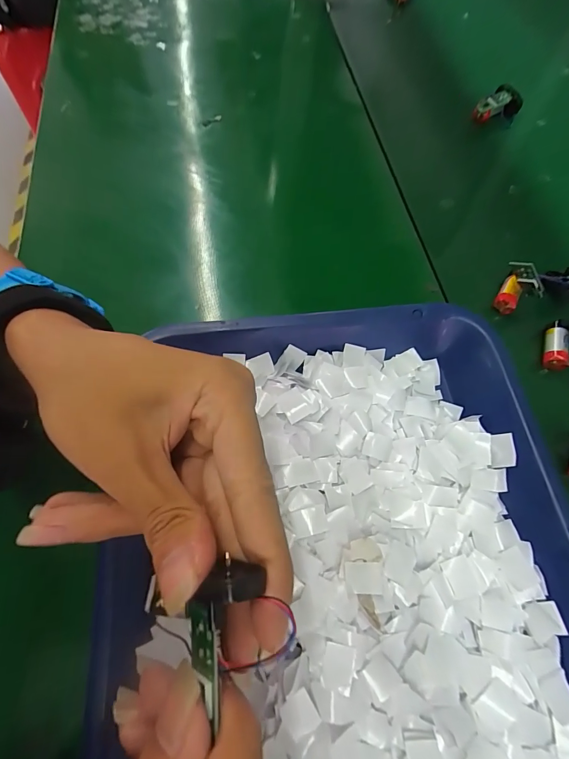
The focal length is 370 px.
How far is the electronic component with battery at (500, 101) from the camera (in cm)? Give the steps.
Endpoints: (476, 122), (517, 90)
Real size ≈ 5.4 cm
Size in pixels = √((517 − 476)² + (122 − 90)²) = 52 px
Distance = focal length × real size ÷ size in pixels = 370 × 5.4 ÷ 52 = 38.4 cm
